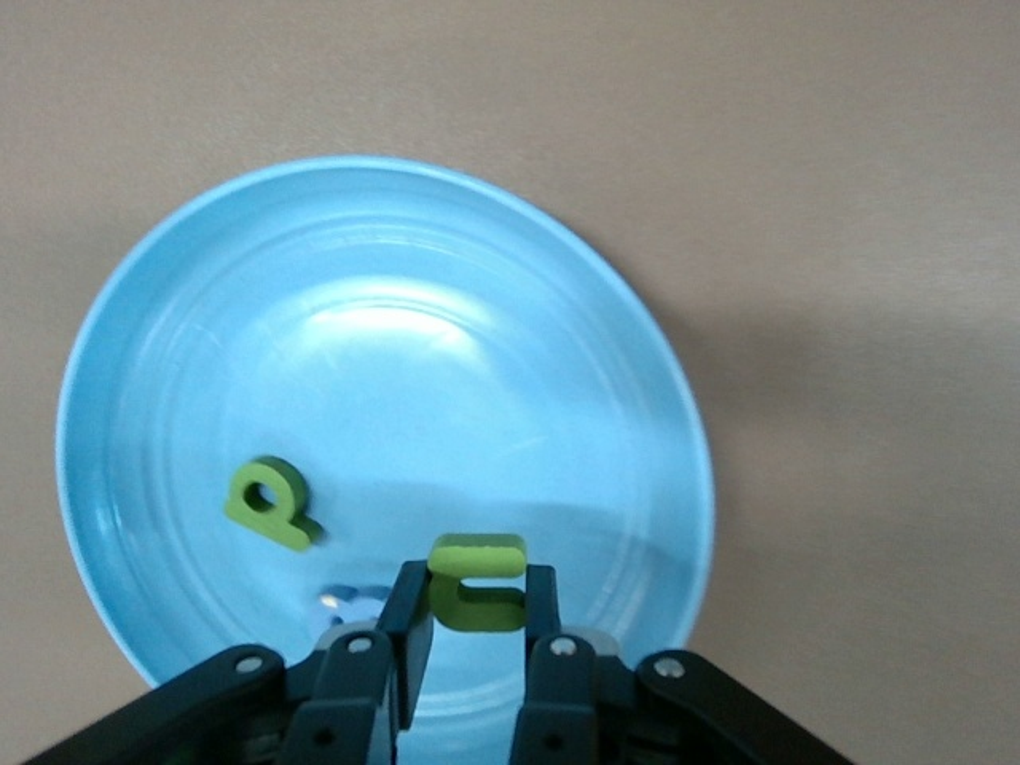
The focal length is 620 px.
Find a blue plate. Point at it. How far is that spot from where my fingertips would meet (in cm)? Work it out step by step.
Where the fingertips would meet: at (476, 623), depth ≈ 16.4 cm
Blue plate: at (376, 322), depth ≈ 19.2 cm
Ahead = object depth − fingertip depth = 19.2 − 16.4 = 2.8 cm
Right of the fingertips ≈ -3.3 cm
Down from the fingertips ≈ -8.3 cm
Distance = √(ahead² + right² + down²) = √(2.8² + (-3.3)² + (-8.3)²) = 9.4 cm
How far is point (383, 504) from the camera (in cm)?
20.3
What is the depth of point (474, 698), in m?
0.21
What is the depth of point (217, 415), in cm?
20.4
